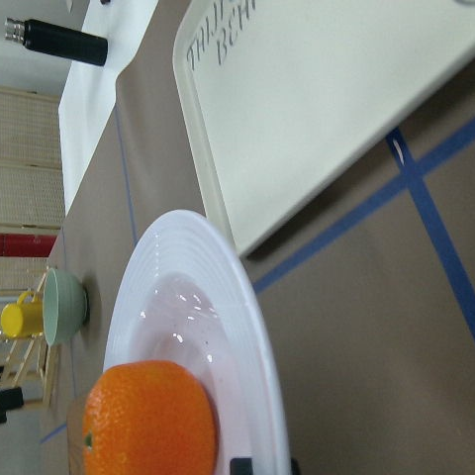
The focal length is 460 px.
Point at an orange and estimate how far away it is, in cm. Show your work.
Location: (148, 418)
Edge pixels: (83, 417), (214, 417)
Span in pixels = 214 - 83 = 131 px
True span: about 6.1 cm
Depth = focal length * true span / span in pixels = 460 * 6.1 / 131 = 21.4 cm
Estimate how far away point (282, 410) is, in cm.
12.1
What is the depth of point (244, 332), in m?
0.14
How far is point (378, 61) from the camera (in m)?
0.27
